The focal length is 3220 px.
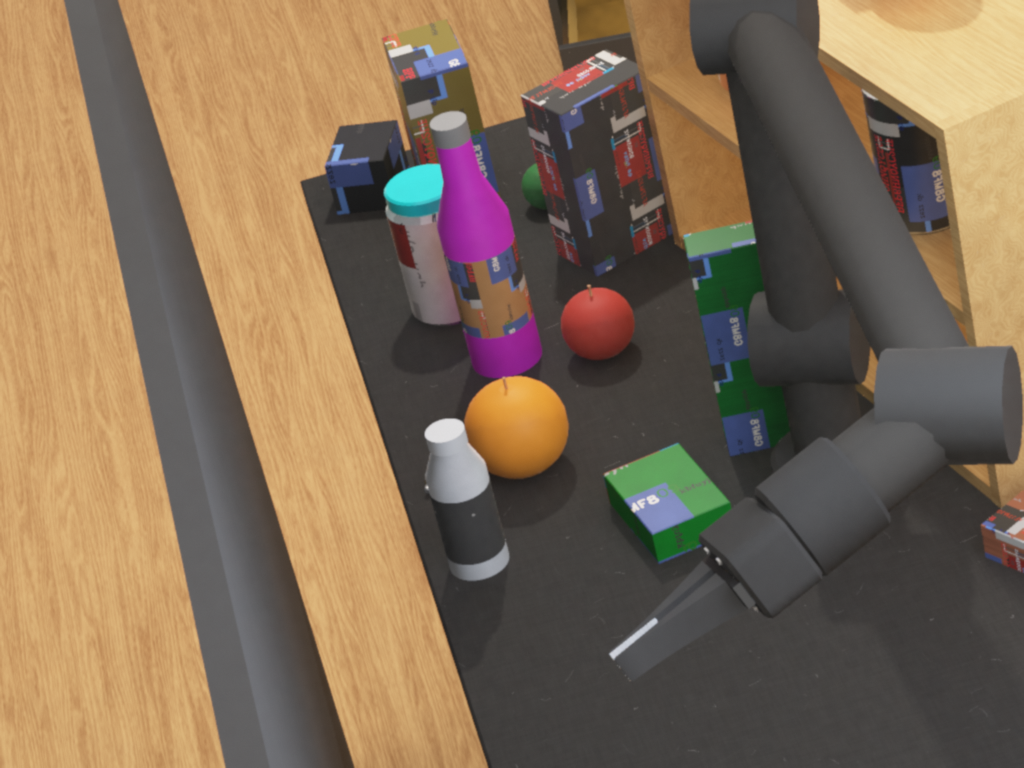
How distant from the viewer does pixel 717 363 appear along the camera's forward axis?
2.469 metres

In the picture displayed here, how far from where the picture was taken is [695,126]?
8.979 feet

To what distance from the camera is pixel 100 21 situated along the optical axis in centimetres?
221.8

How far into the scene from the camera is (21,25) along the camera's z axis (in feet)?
16.712

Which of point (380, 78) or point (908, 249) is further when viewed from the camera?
point (380, 78)

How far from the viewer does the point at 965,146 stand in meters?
2.226

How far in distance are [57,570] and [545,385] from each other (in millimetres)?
1423

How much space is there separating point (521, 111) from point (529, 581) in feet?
7.056

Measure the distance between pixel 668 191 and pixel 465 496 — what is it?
18.09 inches

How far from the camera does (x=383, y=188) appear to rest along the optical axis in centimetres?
293.4

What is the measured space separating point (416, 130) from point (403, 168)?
13.6 centimetres

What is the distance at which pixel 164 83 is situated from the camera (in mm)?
4823

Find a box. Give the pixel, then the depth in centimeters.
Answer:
(665, 501), 243.6 centimeters

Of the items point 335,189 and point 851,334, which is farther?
point 335,189

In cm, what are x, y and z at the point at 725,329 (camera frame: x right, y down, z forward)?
(16.3, -4.2, 245.2)

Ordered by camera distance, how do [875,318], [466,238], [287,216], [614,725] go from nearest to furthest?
[875,318] < [614,725] < [466,238] < [287,216]

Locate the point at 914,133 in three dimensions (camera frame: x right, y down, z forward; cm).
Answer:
(29.4, -18.3, 235.0)

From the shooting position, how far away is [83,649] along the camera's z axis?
12.087 feet
